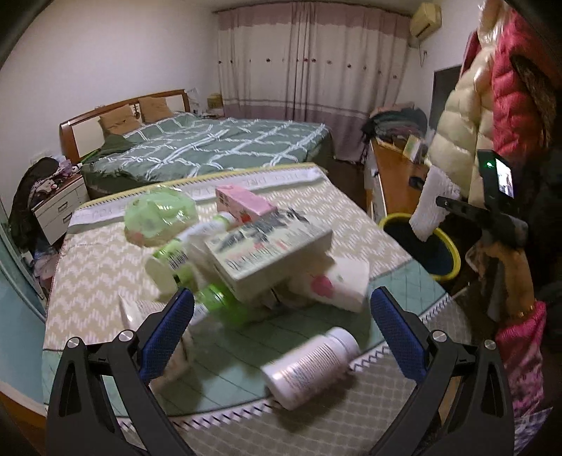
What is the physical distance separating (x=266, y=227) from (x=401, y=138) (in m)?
2.010

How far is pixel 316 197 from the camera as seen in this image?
1.537ft

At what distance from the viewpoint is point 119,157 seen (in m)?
1.244

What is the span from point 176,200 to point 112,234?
15.0 centimetres

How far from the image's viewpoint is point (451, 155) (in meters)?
0.452

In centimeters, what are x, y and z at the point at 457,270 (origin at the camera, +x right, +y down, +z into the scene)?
(40.2, 9.0, 35.6)

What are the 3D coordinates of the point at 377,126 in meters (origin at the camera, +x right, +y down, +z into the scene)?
(1.091, -1.155, 2.002)

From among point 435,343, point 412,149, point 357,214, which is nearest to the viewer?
point 435,343

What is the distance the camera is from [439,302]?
0.245 m

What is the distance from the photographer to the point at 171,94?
2288 mm

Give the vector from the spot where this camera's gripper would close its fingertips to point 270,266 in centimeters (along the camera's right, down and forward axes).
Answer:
(-0.7, -0.3, 5.9)

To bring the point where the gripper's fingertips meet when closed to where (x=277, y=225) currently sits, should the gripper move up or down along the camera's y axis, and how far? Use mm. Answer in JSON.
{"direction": "up", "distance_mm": 41}

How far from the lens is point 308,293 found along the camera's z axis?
0.740ft

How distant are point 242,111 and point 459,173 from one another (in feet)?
10.908

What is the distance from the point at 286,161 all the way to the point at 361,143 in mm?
2168

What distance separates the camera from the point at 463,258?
0.566 meters

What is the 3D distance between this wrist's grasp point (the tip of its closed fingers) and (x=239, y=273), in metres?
0.056

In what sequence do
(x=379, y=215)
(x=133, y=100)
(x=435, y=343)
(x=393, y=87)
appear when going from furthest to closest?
1. (x=393, y=87)
2. (x=133, y=100)
3. (x=379, y=215)
4. (x=435, y=343)

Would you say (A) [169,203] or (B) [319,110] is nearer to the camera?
(A) [169,203]

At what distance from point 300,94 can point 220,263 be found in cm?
321.3

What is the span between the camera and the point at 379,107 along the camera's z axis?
2462 mm

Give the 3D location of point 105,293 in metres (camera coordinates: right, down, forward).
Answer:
(-0.249, 0.090, 0.226)

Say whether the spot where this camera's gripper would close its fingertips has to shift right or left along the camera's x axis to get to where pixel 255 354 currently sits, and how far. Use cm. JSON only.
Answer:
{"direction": "left", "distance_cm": 2.3}

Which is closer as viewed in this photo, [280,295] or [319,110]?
[280,295]

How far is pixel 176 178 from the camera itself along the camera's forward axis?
3.236 feet

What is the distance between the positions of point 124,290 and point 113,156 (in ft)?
5.506

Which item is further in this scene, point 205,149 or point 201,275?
point 205,149
